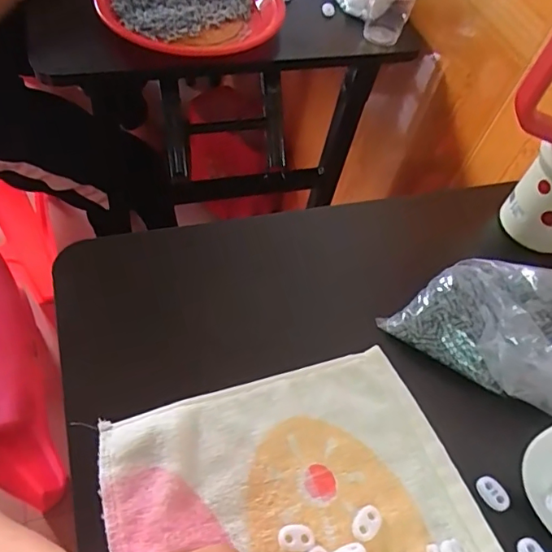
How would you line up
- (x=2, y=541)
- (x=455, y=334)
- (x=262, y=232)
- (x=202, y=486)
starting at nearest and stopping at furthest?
(x=2, y=541) → (x=202, y=486) → (x=455, y=334) → (x=262, y=232)

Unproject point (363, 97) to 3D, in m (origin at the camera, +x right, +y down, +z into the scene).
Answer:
(0.123, -0.254, 0.753)

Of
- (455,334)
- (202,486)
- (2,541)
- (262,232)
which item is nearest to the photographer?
(2,541)

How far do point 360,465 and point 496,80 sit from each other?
0.520m

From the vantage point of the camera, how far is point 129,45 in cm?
60.9

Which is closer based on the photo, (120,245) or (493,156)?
(120,245)

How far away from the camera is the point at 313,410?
368mm

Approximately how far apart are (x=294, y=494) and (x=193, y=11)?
58.7 centimetres

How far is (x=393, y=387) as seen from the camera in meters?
0.392

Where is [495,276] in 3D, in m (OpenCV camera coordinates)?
(0.173, 0.001, 0.424)

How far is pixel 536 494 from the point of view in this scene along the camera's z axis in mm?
345

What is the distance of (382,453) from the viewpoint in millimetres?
359

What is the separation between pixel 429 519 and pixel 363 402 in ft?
0.282

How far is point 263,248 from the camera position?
476mm

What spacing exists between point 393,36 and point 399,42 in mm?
15

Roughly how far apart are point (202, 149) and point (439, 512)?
3.658 feet

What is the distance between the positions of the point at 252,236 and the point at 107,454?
225 mm

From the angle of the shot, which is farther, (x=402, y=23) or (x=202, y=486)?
(x=402, y=23)

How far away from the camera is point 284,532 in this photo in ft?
1.033

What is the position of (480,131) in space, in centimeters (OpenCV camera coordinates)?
(25.1, -17.8, 66.6)

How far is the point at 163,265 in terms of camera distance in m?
0.458

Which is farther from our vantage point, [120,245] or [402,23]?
[402,23]

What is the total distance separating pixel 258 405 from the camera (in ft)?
1.189
